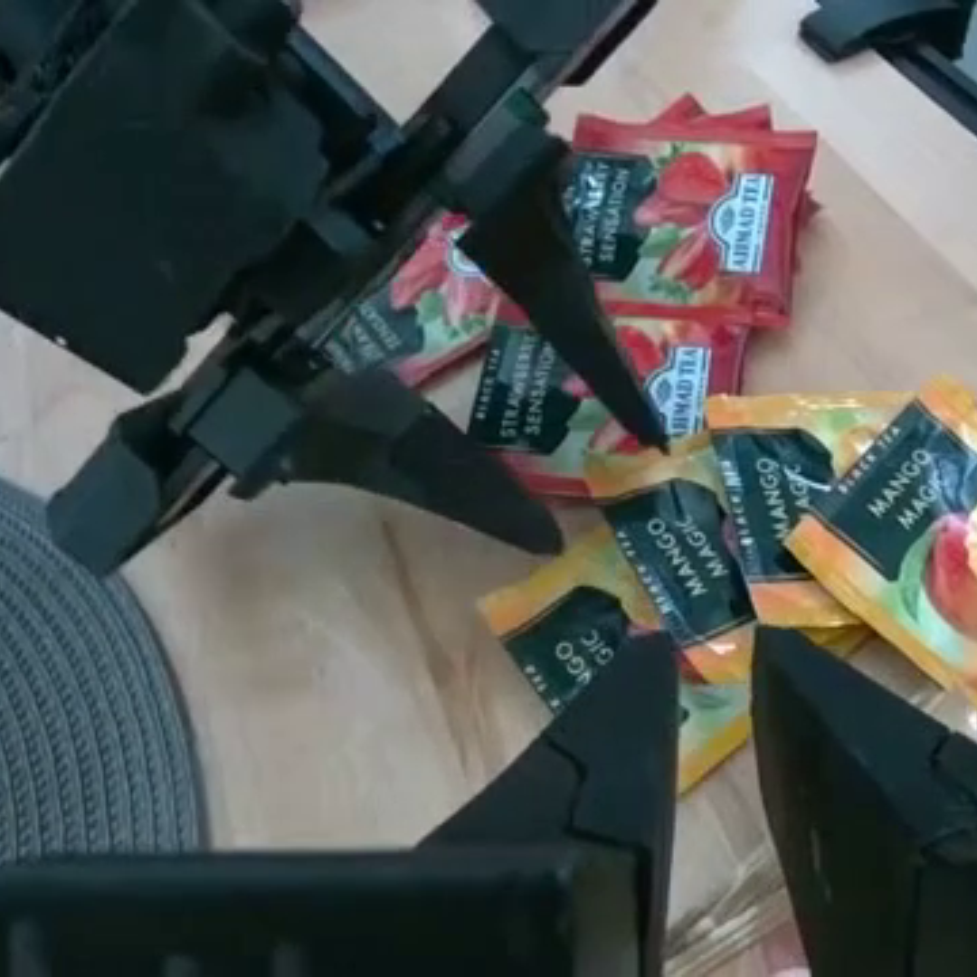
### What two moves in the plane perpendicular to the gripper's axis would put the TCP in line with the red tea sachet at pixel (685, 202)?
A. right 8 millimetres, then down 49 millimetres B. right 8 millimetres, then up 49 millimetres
B. right 8 millimetres, then up 49 millimetres

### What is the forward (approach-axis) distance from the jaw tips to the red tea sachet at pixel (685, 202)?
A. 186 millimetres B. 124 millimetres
A. 186 millimetres

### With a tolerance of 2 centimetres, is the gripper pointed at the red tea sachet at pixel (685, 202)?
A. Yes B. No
B. No

